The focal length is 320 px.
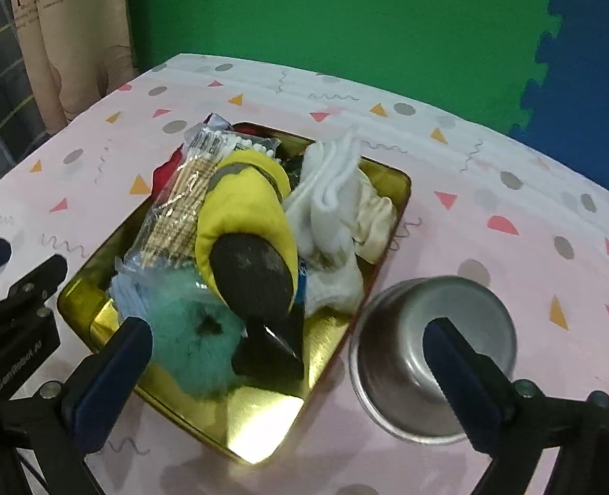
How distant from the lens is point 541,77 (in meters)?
0.299

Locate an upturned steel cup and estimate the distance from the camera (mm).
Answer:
[399, 374], 171 mm

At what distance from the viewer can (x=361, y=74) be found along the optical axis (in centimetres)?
43.6

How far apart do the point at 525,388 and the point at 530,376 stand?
184mm

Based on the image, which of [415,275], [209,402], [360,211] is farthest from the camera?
[415,275]

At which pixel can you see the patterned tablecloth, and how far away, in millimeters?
(524, 237), 273 millimeters

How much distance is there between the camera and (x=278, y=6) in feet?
1.348

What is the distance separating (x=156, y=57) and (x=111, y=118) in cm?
33.1

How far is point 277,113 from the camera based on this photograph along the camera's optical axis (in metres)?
0.387

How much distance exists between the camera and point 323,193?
0.554ft

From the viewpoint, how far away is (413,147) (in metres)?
0.347

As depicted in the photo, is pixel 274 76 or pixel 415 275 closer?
pixel 415 275

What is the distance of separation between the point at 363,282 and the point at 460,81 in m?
0.337

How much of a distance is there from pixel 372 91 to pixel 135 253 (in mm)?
391

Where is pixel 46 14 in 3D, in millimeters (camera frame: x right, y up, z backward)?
(-421, 378, -295)

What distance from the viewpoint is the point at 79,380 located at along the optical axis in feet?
0.213

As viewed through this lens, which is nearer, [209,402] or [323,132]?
[209,402]

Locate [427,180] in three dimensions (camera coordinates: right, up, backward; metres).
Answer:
(0.129, 0.068, -0.316)

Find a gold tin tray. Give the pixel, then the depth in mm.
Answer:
(257, 420), 182 mm

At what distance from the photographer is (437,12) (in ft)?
1.037
